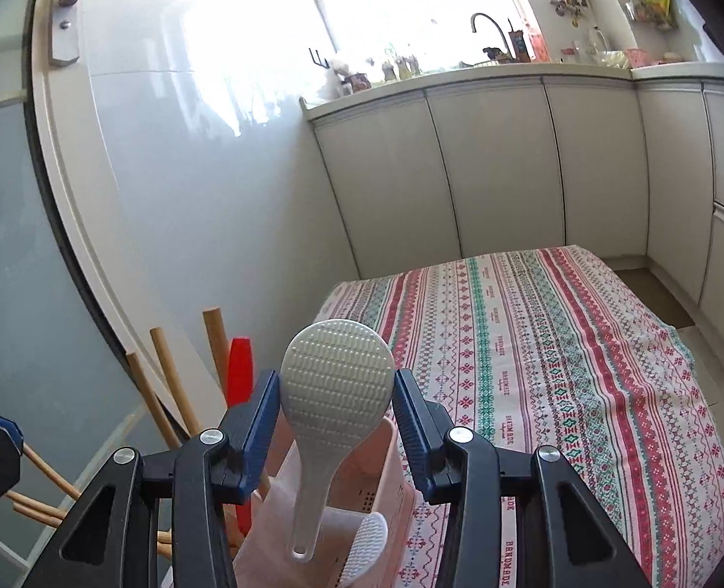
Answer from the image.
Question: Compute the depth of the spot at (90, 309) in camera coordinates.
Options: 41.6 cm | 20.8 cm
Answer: 20.8 cm

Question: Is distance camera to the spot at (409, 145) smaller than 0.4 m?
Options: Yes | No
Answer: No

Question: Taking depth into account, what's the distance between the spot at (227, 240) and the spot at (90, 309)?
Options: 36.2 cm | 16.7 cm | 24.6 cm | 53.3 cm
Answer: 36.2 cm

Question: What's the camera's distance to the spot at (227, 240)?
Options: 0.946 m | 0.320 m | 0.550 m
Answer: 0.550 m

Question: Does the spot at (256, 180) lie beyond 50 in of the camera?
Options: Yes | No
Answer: No

